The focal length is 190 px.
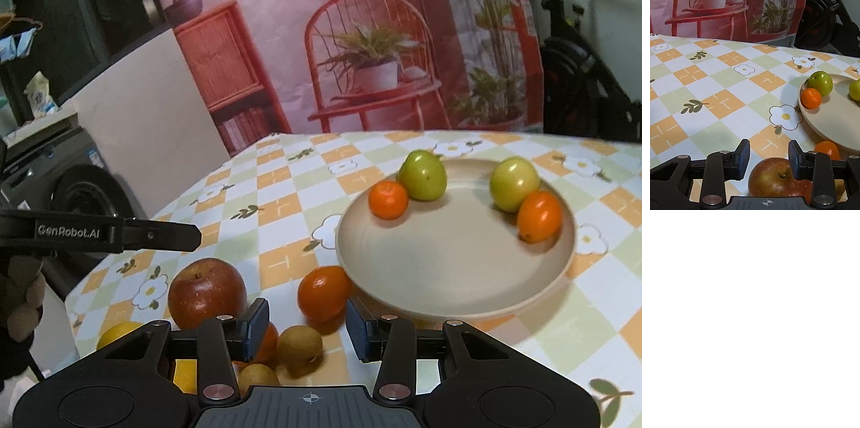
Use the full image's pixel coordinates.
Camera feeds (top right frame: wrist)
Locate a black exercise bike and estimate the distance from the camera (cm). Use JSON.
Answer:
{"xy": [844, 35], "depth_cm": 117.0}

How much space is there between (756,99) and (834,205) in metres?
0.280

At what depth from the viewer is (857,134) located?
28.3 cm

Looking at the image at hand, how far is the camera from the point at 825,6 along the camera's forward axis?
1.147 metres

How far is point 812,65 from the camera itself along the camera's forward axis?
1.464ft

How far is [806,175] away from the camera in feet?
0.347

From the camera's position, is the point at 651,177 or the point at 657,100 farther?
the point at 657,100

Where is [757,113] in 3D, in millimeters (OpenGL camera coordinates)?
(4, -14, -307)

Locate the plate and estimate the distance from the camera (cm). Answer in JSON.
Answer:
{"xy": [853, 128], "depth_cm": 29.4}

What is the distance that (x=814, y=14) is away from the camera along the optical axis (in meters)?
1.244

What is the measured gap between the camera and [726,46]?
47.4 cm

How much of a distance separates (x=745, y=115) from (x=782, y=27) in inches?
42.32

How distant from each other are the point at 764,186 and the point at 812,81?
224 millimetres

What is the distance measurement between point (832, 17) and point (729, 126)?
4.075ft

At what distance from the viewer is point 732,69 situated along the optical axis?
39.6cm

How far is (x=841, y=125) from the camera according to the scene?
29.6 cm

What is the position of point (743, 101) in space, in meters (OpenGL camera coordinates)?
(-0.020, 0.006, -0.325)

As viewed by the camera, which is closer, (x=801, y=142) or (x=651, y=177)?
(x=651, y=177)

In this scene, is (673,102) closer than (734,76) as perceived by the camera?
Yes
